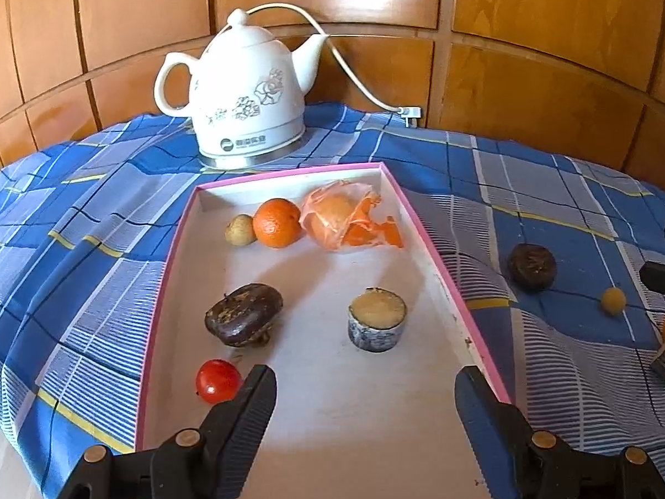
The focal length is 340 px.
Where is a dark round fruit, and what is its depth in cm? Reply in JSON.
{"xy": [531, 265], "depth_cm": 24.5}
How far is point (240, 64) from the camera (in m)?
0.308
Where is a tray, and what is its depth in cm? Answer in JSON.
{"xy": [365, 457], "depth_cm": 15.9}
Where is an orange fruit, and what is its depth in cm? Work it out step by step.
Location: (276, 218)
Endpoints: (274, 198), (279, 248)
Size in the image = √((279 − 274)² + (248 − 198)²) = 50 px
Actual size ≈ 3.9 cm
Distance = focal length × actual size / size in the image = 340 × 3.9 / 50 = 26.5 cm
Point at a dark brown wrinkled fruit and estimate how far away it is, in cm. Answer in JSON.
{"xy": [239, 320], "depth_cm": 18.1}
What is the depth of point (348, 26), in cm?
41.9
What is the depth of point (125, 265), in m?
0.258
